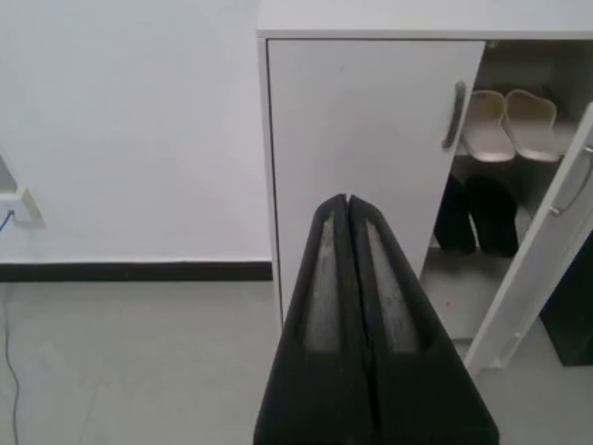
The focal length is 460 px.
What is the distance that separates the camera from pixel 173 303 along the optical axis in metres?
1.28

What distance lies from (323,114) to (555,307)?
895 millimetres

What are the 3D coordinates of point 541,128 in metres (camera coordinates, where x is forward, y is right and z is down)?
(0.779, 0.417, -0.159)

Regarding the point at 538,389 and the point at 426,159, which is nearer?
the point at 426,159

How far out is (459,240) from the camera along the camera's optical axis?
3.022 feet

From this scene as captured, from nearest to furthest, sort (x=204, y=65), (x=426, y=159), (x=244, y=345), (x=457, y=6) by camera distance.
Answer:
(x=457, y=6) < (x=426, y=159) < (x=204, y=65) < (x=244, y=345)

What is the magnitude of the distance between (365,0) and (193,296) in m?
0.93

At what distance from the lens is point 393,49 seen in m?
0.56

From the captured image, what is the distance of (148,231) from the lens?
120.9cm

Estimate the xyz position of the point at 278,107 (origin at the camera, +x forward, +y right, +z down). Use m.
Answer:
(0.604, -0.023, -0.148)

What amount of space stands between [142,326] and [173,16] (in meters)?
0.78

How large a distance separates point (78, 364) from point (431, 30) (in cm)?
110.5

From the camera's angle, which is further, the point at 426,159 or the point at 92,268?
the point at 92,268

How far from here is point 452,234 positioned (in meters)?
0.93

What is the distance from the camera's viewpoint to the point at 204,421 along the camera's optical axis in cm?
107.1

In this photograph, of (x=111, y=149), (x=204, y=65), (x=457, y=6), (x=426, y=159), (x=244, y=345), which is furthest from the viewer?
(x=244, y=345)

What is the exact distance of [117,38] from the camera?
85.5 centimetres

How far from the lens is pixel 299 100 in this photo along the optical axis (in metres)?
0.60

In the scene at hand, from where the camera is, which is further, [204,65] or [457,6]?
[204,65]

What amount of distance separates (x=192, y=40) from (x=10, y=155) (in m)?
0.51

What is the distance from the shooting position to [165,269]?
1.30 m

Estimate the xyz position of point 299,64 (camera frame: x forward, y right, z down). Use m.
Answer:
(0.564, 0.004, -0.191)

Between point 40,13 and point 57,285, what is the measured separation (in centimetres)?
77.0
